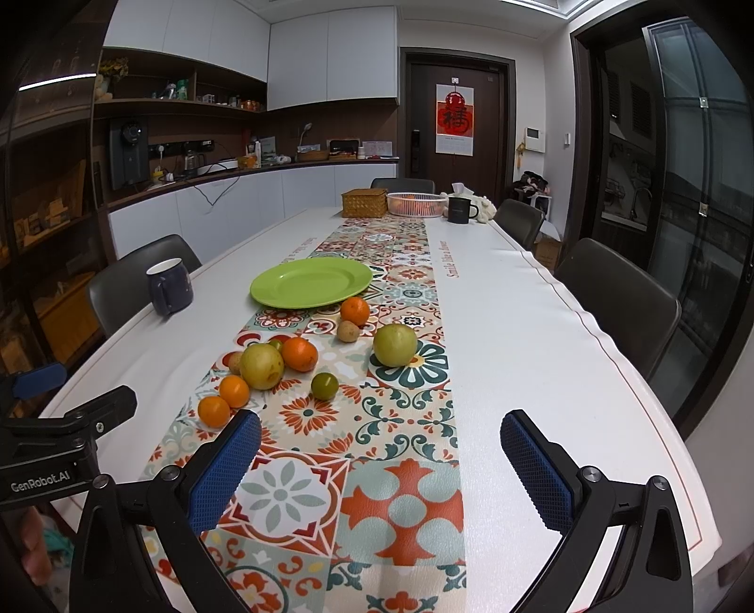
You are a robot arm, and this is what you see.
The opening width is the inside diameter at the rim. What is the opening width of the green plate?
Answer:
Approximately 19 cm.
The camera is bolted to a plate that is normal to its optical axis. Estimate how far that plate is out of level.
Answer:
Approximately 62°.
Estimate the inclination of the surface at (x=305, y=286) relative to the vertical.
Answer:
Approximately 88°.
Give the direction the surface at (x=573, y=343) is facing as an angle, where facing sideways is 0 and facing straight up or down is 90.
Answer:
Approximately 90°.
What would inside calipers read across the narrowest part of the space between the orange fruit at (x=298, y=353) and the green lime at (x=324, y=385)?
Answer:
Approximately 3 cm.
